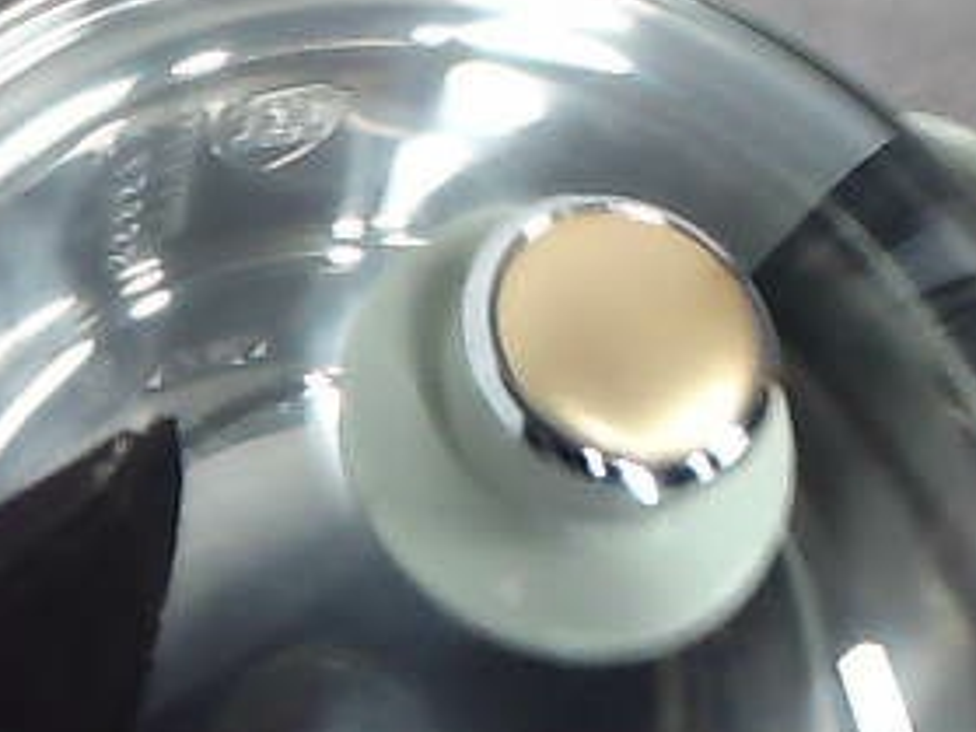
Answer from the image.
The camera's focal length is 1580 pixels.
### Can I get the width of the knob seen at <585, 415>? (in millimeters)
63 mm.

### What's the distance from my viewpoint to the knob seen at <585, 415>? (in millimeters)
210 mm.

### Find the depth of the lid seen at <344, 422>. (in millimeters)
232 mm.

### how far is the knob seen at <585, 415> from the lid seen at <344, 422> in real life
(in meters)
0.042 m.

